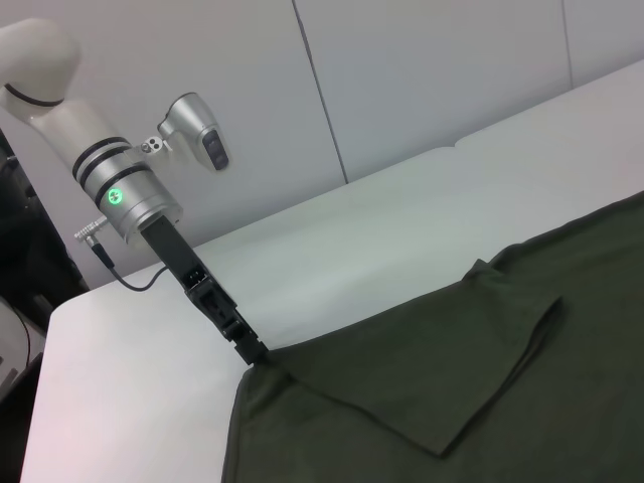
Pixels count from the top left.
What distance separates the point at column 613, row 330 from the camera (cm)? Approximately 45.2 cm
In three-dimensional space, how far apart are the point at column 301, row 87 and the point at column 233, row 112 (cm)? Approximately 9.7 cm
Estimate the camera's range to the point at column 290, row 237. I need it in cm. Approximately 76.7 cm
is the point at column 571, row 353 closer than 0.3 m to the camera No
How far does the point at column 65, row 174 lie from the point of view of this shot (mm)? Approximately 778 mm
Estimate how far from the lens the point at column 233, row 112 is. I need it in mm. Approximately 809 mm
